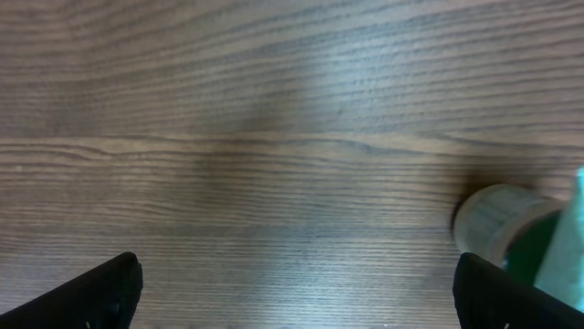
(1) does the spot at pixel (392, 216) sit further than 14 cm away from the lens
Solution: Yes
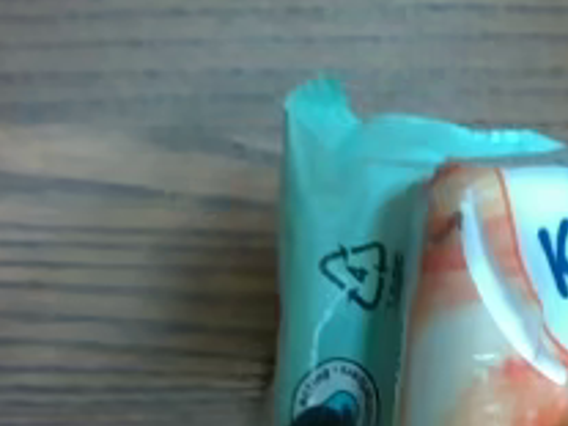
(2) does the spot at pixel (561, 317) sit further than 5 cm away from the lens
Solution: Yes
